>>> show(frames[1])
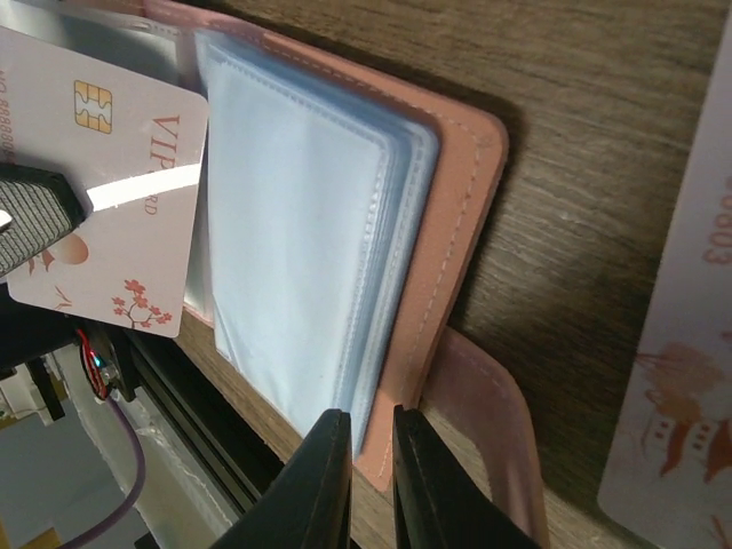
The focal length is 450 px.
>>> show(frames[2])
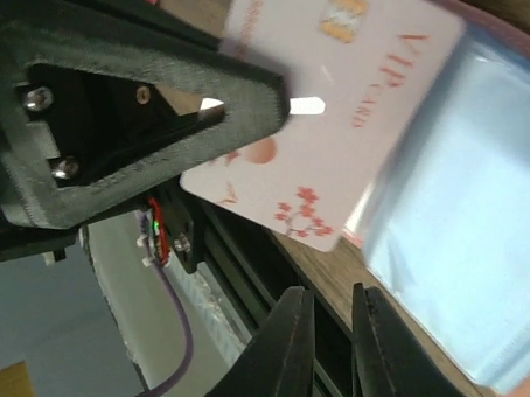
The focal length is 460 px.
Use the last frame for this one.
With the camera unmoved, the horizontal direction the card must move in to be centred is left.
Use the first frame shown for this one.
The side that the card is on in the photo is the left.
